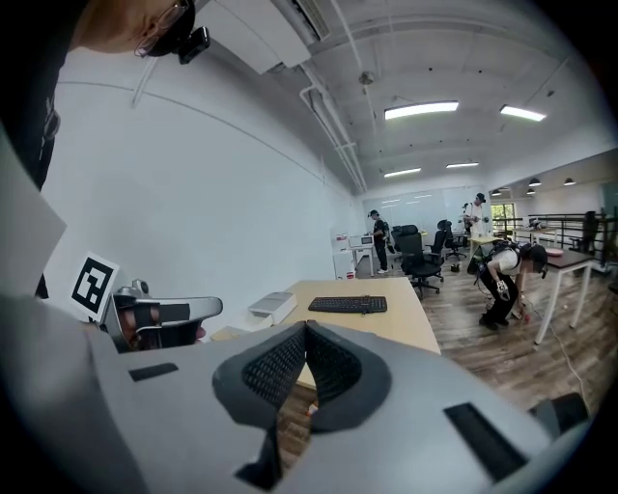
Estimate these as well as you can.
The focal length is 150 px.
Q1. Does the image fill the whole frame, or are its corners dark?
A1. The corners are dark, as in a wide fisheye view.

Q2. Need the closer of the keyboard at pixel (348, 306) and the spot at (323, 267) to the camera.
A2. It's the keyboard at pixel (348, 306).

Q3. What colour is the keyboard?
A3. Black

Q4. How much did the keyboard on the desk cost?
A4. Can't tell from the photo.

